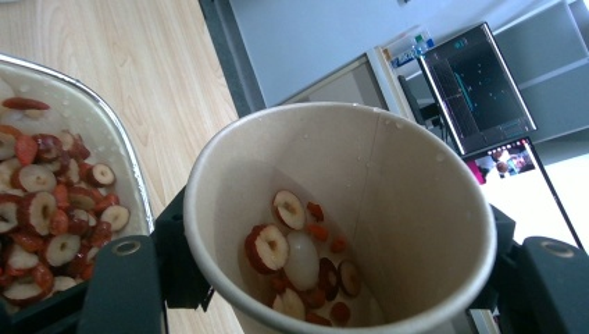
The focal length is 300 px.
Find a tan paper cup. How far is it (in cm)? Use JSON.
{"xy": [360, 163], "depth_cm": 11.1}
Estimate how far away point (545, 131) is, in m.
1.68
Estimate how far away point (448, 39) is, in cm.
160.1
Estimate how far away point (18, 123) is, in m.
0.13
